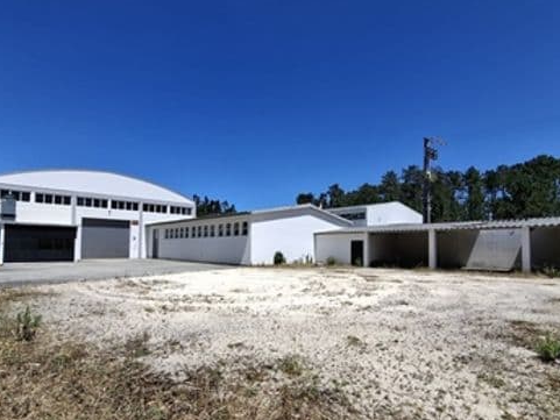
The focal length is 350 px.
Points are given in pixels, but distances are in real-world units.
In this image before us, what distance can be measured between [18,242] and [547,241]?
1298 inches

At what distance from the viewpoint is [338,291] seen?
10.0 meters

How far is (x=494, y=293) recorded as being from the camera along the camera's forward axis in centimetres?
954

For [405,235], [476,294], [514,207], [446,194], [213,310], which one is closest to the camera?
[213,310]

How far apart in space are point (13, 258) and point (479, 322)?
29368 millimetres

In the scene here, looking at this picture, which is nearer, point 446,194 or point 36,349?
point 36,349

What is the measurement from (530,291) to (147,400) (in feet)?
36.1

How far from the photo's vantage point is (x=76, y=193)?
27936mm

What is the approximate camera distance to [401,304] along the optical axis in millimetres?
7865

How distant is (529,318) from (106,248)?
96.3 ft

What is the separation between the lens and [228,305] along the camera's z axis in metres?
7.74

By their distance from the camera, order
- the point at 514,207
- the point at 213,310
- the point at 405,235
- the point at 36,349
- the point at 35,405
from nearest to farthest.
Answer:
the point at 35,405
the point at 36,349
the point at 213,310
the point at 405,235
the point at 514,207

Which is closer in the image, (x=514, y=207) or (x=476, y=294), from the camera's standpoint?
(x=476, y=294)

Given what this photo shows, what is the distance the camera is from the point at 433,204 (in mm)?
53218

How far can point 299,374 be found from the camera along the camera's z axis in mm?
3663

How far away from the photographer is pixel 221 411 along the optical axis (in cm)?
283

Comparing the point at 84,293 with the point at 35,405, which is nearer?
the point at 35,405

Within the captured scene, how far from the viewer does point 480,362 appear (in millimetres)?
4007

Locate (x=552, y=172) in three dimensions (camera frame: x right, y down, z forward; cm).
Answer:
(3943, -508, 5104)

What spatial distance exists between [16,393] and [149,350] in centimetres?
153

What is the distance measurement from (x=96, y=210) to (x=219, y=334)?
27.5 meters

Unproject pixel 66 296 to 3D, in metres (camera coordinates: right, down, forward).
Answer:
(-5.57, 2.30, 9.05)

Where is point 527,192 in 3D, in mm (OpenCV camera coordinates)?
(32600, -2018, 46174)
